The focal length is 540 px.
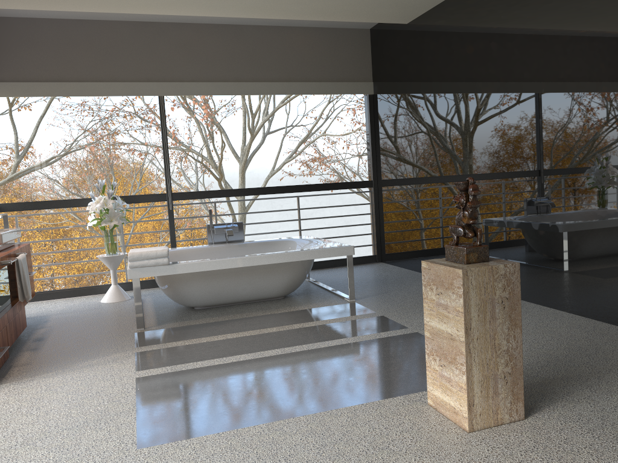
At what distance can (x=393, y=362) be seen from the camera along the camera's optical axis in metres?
3.17

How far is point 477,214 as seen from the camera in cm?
235

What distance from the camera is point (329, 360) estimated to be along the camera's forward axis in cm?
329

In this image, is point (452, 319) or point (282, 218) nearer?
point (452, 319)

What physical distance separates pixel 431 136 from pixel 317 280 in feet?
6.57

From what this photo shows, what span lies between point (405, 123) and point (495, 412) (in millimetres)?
4325

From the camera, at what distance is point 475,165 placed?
4963 millimetres

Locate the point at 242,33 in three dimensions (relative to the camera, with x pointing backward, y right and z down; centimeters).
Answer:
(-630, -78, -227)

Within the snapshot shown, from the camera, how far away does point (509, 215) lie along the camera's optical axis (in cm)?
457

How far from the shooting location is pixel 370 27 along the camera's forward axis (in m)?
6.73

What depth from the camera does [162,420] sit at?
8.42 ft

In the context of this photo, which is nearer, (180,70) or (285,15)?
(285,15)

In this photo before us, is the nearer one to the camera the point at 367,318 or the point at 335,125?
the point at 367,318

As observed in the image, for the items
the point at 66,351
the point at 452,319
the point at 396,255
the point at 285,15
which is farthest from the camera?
the point at 396,255

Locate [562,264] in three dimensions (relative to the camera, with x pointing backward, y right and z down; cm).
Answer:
(-404, 192, 29)

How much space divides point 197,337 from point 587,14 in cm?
356

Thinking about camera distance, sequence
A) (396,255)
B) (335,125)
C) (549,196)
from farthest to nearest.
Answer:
(335,125), (396,255), (549,196)

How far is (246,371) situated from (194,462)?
1.04 meters

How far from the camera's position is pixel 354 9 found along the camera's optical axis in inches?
209

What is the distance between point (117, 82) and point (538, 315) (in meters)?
4.82

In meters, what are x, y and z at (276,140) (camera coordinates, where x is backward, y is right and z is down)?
(-8.37, -0.51, -1.34)

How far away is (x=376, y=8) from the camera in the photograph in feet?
17.5

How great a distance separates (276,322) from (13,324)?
1961 millimetres
